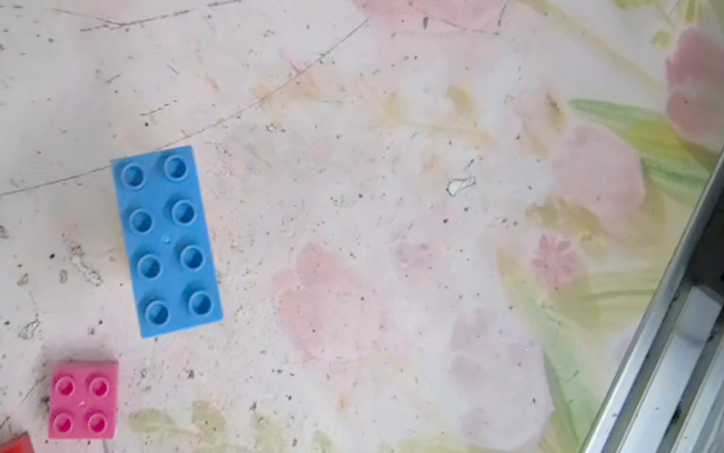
distance to the pink brick seen at (x=83, y=398) minus distance to the light blue oblong brick seen at (x=166, y=238) = 54 millimeters
less depth (the spot at pixel (x=453, y=392) vs the spot at pixel (x=32, y=288)) = the spot at pixel (x=32, y=288)
farther from lens, the spot at pixel (x=261, y=408) or the spot at pixel (x=514, y=144) = the spot at pixel (x=514, y=144)
the spot at pixel (x=669, y=168) distance to camera = 406 millimeters
camera depth of the spot at pixel (x=328, y=166) = 329 millimeters
Distance (the pink brick seen at (x=83, y=398), the light blue oblong brick seen at (x=166, y=238)) = 111 millimeters
